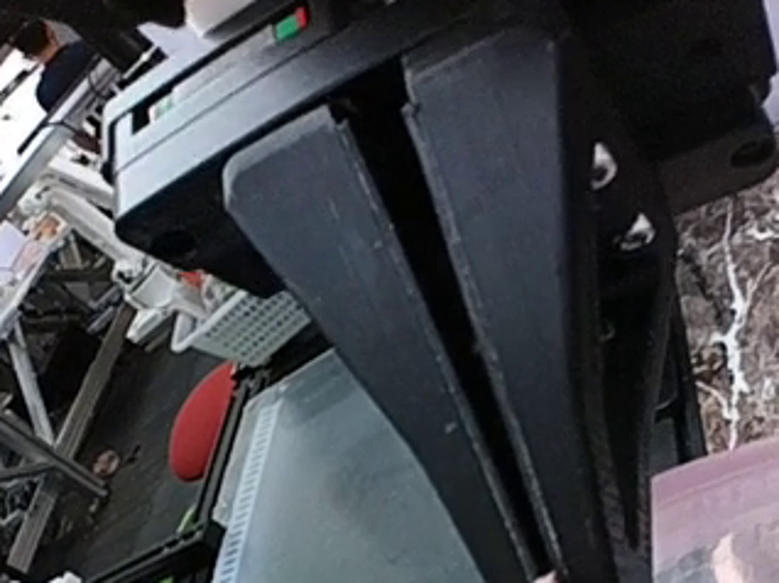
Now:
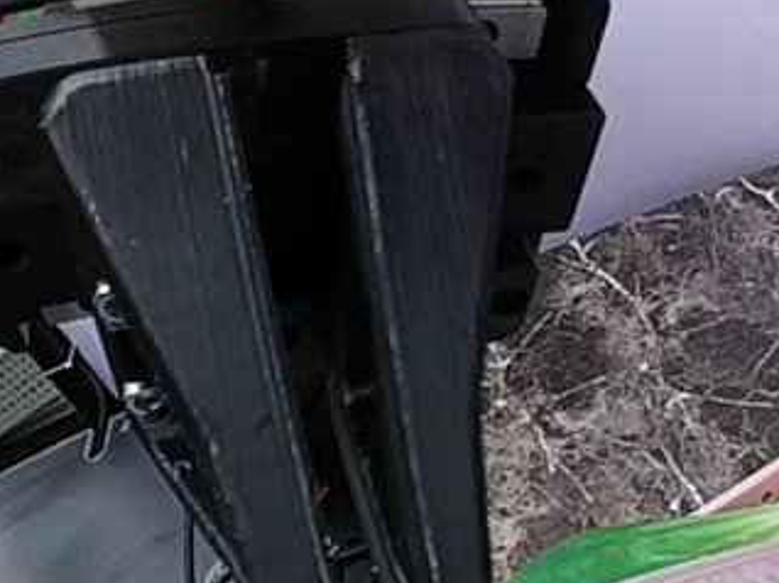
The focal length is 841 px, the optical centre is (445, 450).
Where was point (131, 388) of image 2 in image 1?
moved
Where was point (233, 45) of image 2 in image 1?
moved
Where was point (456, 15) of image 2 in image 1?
moved
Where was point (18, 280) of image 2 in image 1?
moved
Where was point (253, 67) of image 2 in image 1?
moved
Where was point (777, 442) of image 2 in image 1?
out of view
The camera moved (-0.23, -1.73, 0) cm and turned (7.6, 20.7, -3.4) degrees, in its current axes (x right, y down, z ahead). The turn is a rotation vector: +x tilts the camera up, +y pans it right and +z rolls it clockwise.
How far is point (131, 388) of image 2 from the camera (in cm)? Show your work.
Same point in image 1: it moved, so can't triangulate
Depth: about 11.8 cm
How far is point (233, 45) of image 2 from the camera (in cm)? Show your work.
Same point in image 1: it moved, so can't triangulate
Depth: about 8.5 cm
